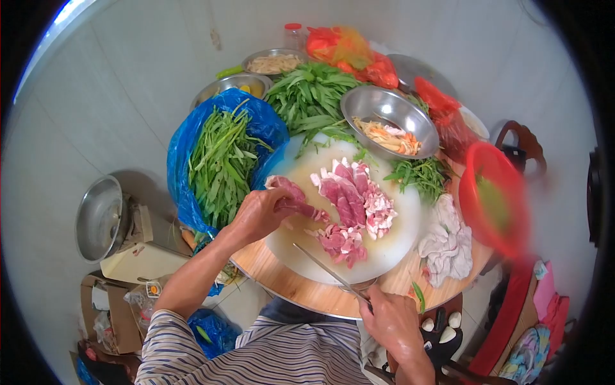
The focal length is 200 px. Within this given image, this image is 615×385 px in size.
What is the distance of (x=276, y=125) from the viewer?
0.48 meters

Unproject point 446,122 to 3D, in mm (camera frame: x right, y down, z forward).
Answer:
(519, -265, 522)

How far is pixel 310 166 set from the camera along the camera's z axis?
50.8 centimetres

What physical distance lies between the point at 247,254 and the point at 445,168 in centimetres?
66.4

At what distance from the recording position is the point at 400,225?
1.412 feet

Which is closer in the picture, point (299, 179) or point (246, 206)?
point (246, 206)

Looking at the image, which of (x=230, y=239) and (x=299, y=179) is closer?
(x=230, y=239)

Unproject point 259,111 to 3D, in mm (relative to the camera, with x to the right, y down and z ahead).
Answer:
(-104, -211, 451)

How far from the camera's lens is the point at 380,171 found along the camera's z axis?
49.6cm

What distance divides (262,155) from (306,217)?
20.5cm

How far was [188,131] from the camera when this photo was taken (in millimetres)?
419

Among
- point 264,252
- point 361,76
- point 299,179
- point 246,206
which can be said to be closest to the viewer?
point 246,206

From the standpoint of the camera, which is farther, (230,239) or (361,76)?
(361,76)

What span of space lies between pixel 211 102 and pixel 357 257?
20.94 inches

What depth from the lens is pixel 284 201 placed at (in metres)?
0.41

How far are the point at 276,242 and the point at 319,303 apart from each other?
0.17m

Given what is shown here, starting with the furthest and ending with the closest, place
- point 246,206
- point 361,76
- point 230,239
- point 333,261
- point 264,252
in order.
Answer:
point 361,76 > point 264,252 > point 333,261 > point 246,206 > point 230,239

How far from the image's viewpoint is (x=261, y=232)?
33.9 cm

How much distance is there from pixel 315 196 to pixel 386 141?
252 millimetres

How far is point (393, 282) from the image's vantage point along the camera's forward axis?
0.40 m

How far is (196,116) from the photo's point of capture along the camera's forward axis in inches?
16.82

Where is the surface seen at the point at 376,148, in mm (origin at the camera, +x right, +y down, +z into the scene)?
(198, -127, 484)

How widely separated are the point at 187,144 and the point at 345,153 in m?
0.42
